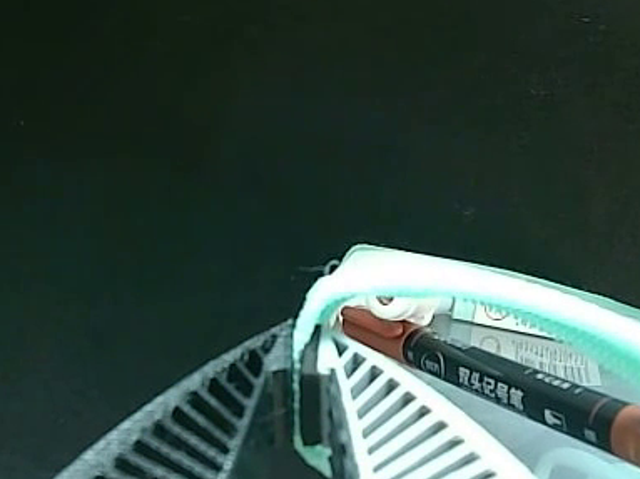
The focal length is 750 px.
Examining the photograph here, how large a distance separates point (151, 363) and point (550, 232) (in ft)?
0.498

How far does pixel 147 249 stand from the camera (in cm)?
27.3

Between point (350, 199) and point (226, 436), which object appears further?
point (350, 199)

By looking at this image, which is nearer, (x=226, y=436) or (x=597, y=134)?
(x=226, y=436)

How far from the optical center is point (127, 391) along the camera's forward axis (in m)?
0.267

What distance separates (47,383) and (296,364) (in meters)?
0.161

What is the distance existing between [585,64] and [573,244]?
0.228 feet

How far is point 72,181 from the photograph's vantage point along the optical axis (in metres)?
0.276

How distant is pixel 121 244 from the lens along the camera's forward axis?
273 millimetres

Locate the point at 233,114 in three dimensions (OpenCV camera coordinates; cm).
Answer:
(-3.2, -4.6, 27.9)

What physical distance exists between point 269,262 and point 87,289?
64 mm

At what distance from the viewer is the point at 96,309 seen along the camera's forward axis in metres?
0.270

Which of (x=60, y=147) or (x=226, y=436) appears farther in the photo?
(x=60, y=147)

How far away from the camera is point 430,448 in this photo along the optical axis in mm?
104

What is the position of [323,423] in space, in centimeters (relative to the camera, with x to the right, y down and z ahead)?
(0.1, 3.2, 13.0)

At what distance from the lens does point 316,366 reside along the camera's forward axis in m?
0.133

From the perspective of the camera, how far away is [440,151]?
279 millimetres
